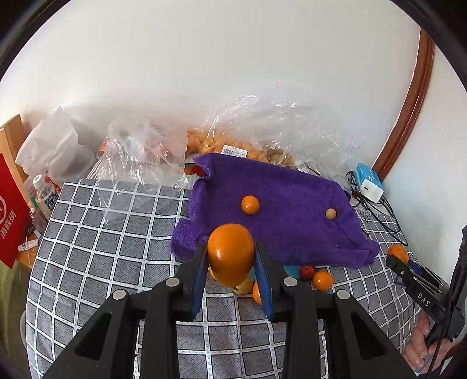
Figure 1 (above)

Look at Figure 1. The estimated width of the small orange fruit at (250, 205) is 32 millimetres.
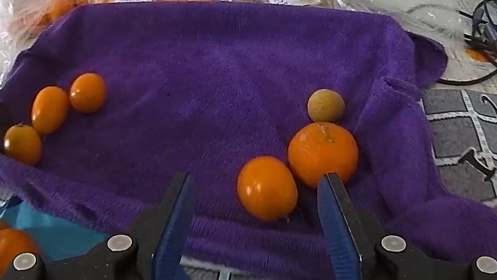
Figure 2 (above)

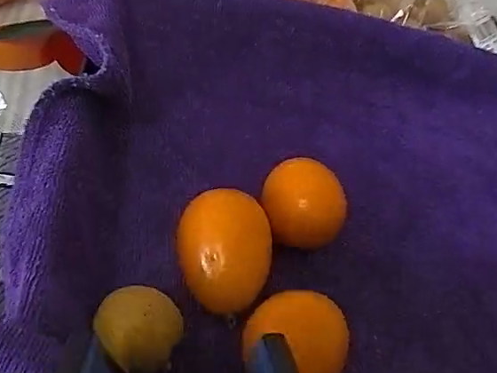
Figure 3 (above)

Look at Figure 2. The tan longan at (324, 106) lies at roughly 214 millimetres from the camera.
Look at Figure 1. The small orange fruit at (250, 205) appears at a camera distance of 293 millimetres.
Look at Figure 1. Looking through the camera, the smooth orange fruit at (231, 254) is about 101 millimetres away.
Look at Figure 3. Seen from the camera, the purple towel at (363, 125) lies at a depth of 253 millimetres.
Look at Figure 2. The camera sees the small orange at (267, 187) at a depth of 165 millimetres.
